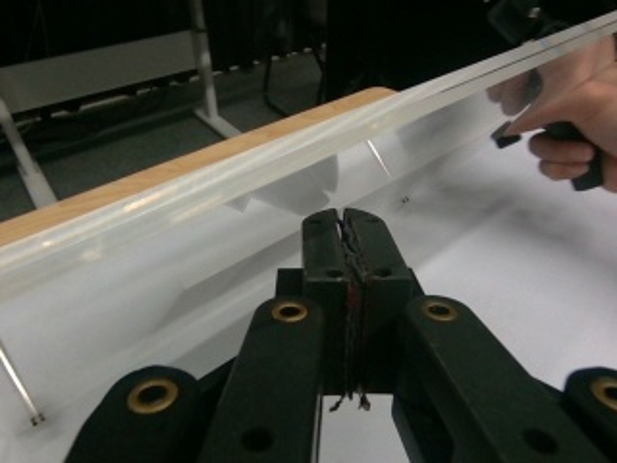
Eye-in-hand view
the spot at x=234, y=22 depth (from camera) = 2.2 m.
depth to the spot at x=108, y=72 = 1.6 m.
the spot at x=89, y=103 depth value = 2.0 m.
farther of the spot at x=80, y=43 and the spot at x=536, y=31 = The spot at x=80, y=43.
closer to camera (the spot at x=62, y=436 vs the spot at x=592, y=340) = The spot at x=62, y=436.
3D dist the spot at x=80, y=43 to the spot at x=536, y=31 = 1.9 m.
